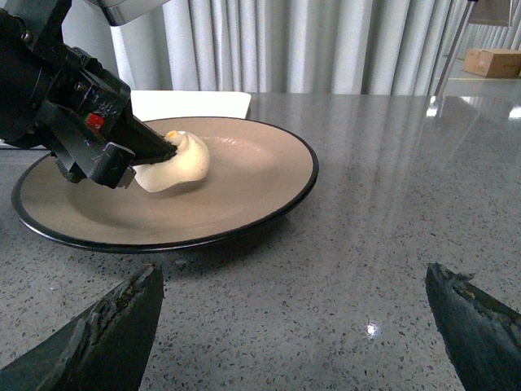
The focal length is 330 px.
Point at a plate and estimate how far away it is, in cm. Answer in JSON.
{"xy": [244, 195], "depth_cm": 27.9}
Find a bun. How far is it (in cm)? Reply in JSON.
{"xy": [183, 161], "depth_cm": 24.3}
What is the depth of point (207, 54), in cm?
62.8
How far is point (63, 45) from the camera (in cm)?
17.8
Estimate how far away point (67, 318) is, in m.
0.186
